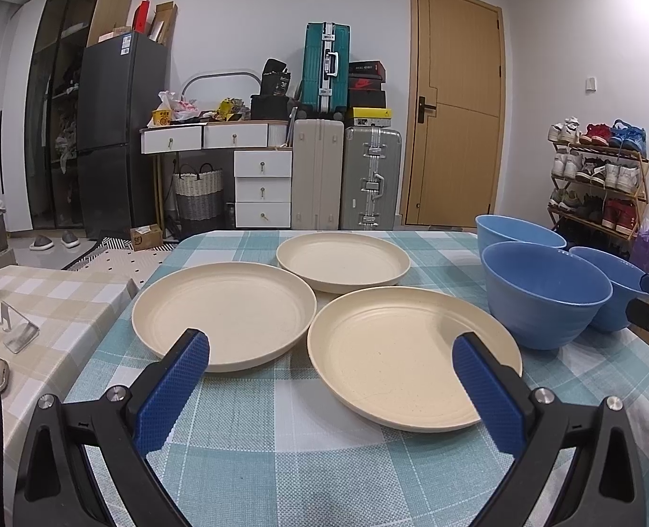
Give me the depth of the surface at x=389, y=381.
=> 0.273 meters.
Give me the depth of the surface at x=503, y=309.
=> 0.300 meters.
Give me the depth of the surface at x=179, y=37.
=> 1.863 meters.
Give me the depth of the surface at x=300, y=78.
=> 2.102 meters.
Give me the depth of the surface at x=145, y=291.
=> 0.356 meters.
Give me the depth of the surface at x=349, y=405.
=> 0.223 meters.
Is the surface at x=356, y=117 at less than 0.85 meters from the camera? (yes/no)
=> No.
